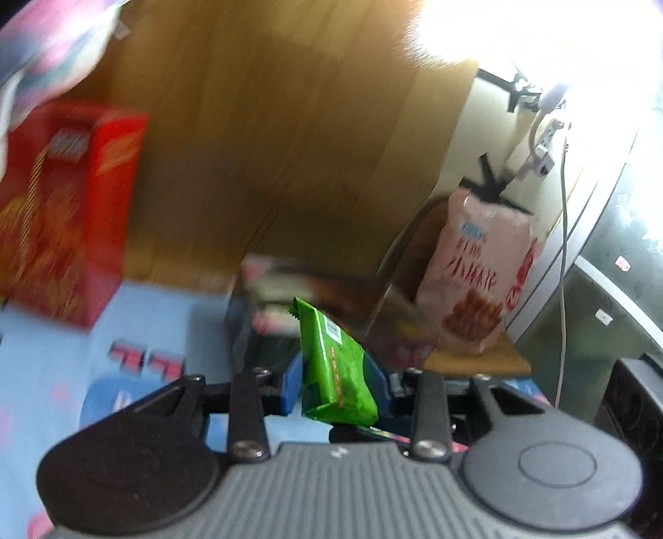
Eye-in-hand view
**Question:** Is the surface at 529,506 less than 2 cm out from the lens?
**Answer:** No

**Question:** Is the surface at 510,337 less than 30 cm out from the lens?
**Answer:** No

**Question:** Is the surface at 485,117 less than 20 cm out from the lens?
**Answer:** No

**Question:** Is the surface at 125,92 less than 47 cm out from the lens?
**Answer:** Yes

